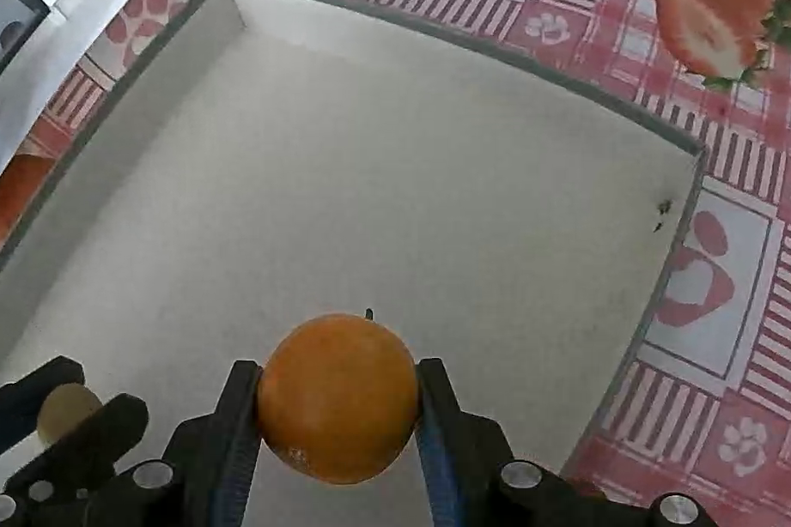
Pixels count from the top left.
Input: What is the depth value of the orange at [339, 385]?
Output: 9.8 centimetres
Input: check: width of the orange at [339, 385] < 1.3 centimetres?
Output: No
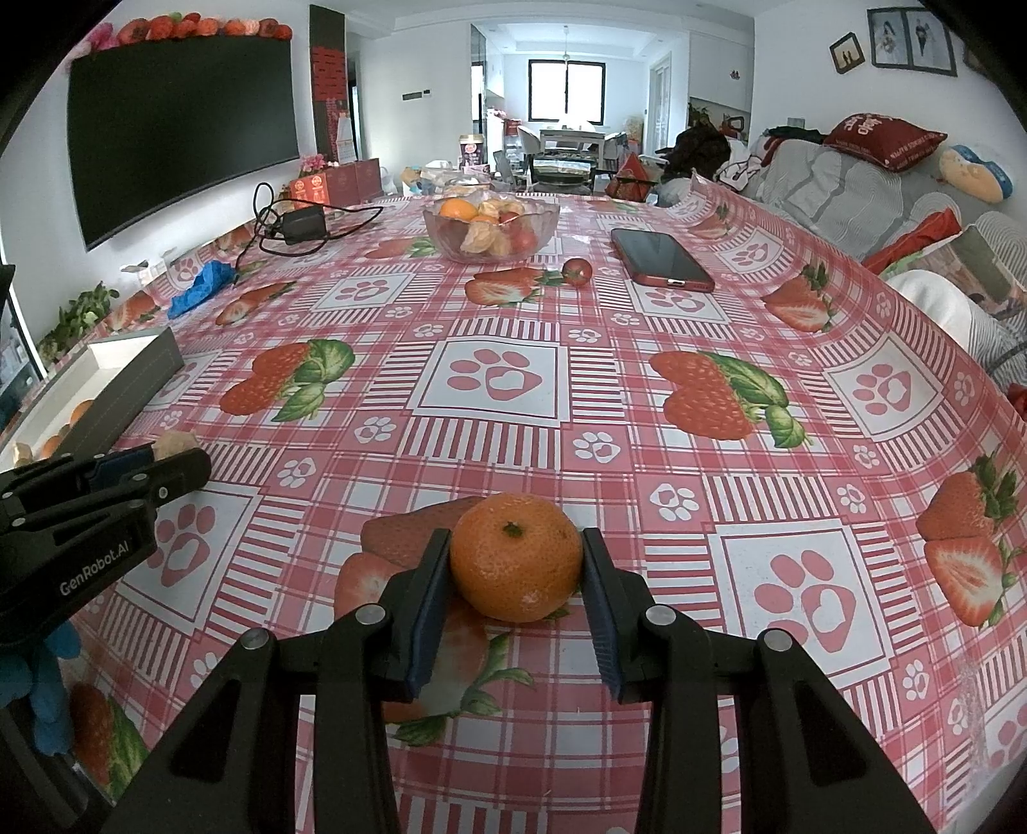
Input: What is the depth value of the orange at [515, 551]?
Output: 9.6 centimetres
